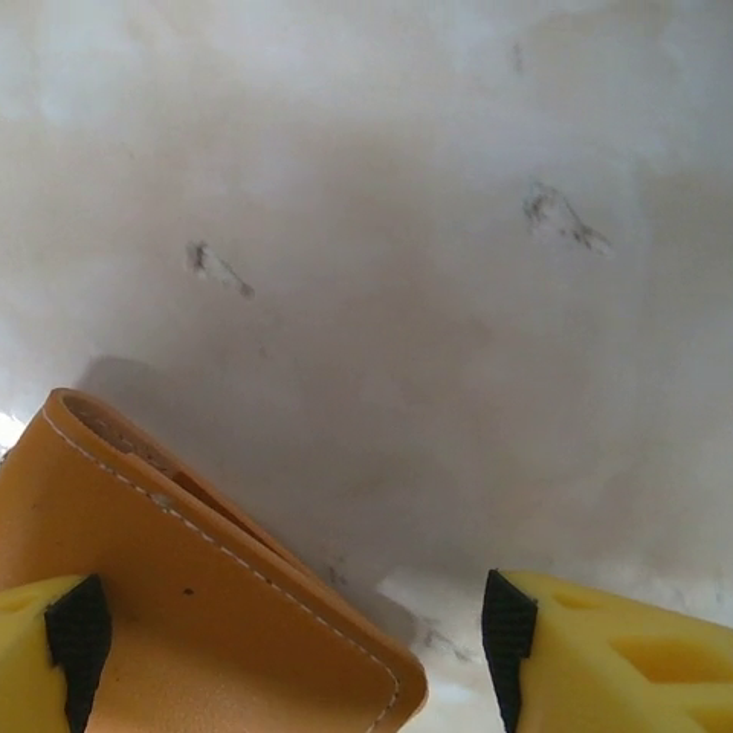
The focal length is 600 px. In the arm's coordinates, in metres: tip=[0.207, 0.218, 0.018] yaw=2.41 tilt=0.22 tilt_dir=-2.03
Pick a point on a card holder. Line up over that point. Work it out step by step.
Card holder: at (182, 610)
Going straight down, the gripper lands at: (292, 599)
Offset right in the image: about -0.015 m
Offset up in the image: about 0.004 m
Image right, in the arm's axes = (cos(yaw), sin(yaw)) = (cos(2.41), sin(2.41)) = (-0.744, 0.668)
Image up, in the arm's axes = (-sin(yaw), cos(yaw)) = (-0.668, -0.744)
Move = offset right * image right + offset up * image up = -0.015 * (-0.744, 0.668) + 0.004 * (-0.668, -0.744) = (0.008, -0.013) m
Target = tip + move = (0.207, 0.218) + (0.008, -0.013) = (0.215, 0.205) m
Length of the move = sqrt(0.008^2 + (-0.013)^2) = 0.015 m
Already lined up (within 0.02 m)? 0.015 < 0.02, so yes
